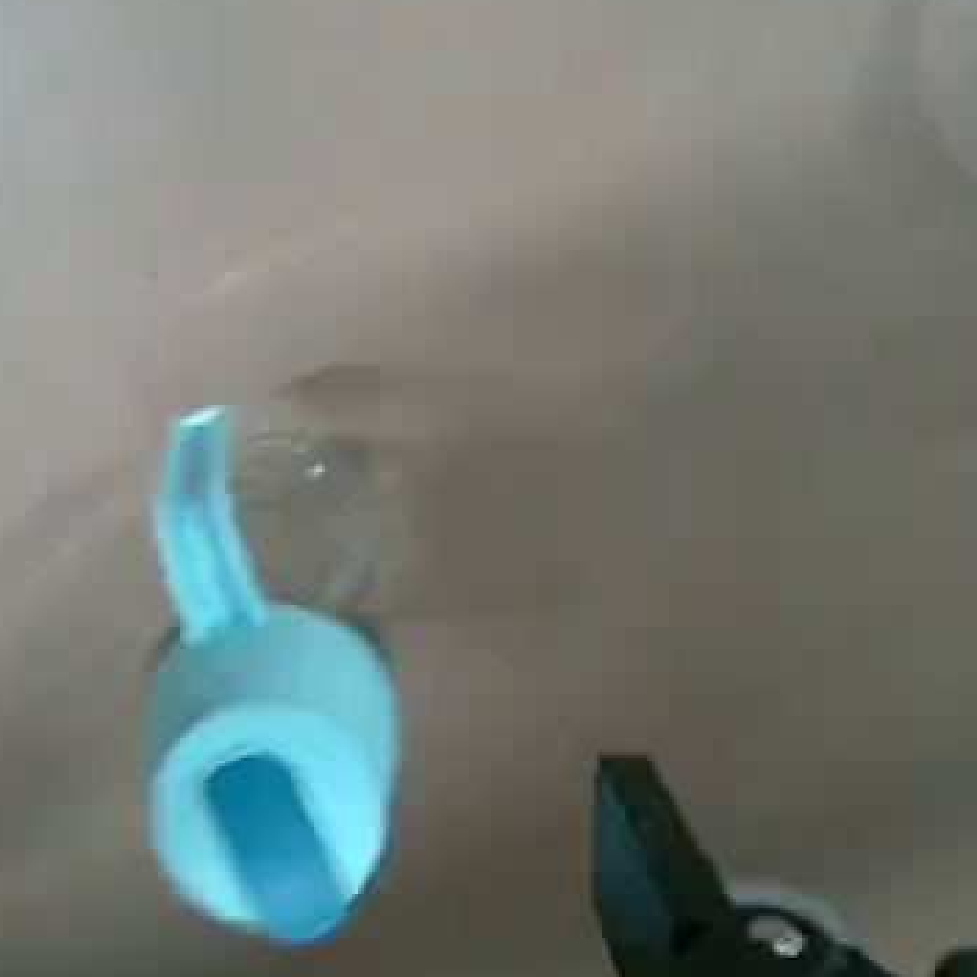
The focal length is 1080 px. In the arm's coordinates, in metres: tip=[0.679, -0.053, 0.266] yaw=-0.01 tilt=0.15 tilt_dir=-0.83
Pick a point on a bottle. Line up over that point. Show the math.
Bottle: pixel (270, 709)
Spot straight below the gripper: (260, 391)
Offset right in the picture ~ -0.001 m
Offset up in the picture ~ -0.035 m
Picture right, in the arm's axes = (cos(yaw), sin(yaw)) = (cos(-0.01), sin(-0.01)) = (1.000, -0.010)
Picture up, in the arm's axes = (-sin(yaw), cos(yaw)) = (0.010, 1.000)
Move = offset right * picture right + offset up * picture up = -0.001 * (1.000, -0.010) + (-0.035) * (0.010, 1.000) = (-0.001, -0.035) m
New position = tip + move = (0.679, -0.053) + (-0.001, -0.035) = (0.678, -0.088) m
Length of the move = sqrt((-0.001)**2 + (-0.035)**2) = 0.035 m
Lined up to begin with (within 0.02 m)? 0.035 >= 0.02, so no
